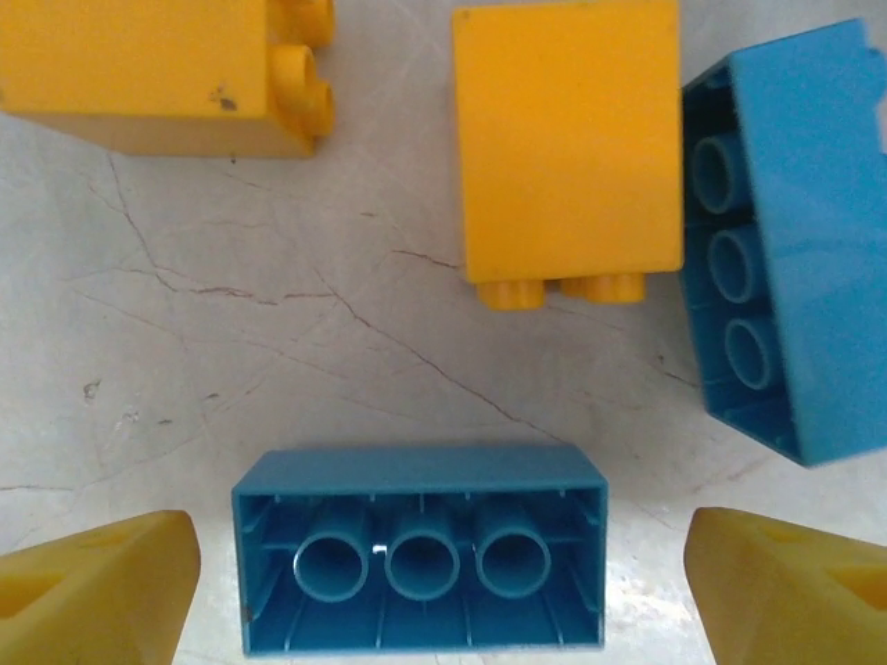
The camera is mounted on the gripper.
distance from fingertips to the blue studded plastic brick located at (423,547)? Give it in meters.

Something like 0.009 metres.

